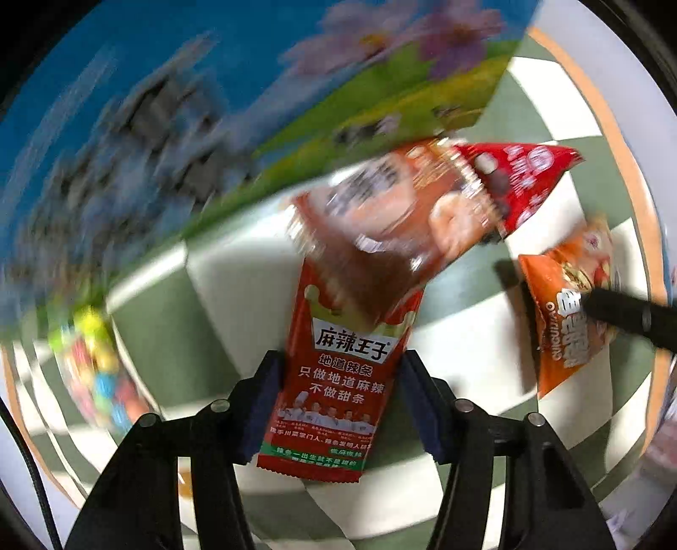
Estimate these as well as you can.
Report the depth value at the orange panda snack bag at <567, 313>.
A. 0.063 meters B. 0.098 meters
B.
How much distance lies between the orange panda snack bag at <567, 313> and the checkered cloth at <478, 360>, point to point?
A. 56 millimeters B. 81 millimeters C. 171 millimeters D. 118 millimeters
A.
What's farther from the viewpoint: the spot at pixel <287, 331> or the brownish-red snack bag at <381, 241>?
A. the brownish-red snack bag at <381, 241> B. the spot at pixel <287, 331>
B.
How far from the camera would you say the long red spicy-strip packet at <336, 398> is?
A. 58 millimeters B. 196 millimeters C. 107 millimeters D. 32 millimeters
C.
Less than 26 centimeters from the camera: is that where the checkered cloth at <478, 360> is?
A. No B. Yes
B.
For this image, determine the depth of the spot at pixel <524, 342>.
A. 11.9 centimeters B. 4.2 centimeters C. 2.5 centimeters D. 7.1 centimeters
A.
